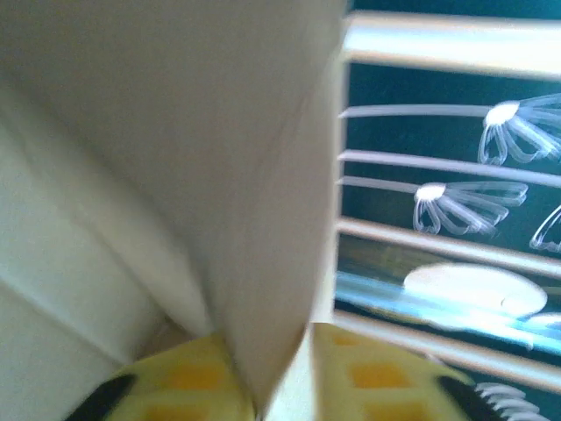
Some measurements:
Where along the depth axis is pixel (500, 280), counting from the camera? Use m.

0.612 m

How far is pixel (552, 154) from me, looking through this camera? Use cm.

35.7 cm

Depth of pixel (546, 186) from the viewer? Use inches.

15.6 in

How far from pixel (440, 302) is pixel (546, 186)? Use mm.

431 mm

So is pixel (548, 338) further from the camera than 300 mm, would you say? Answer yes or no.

yes

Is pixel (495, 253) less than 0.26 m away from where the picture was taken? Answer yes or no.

no

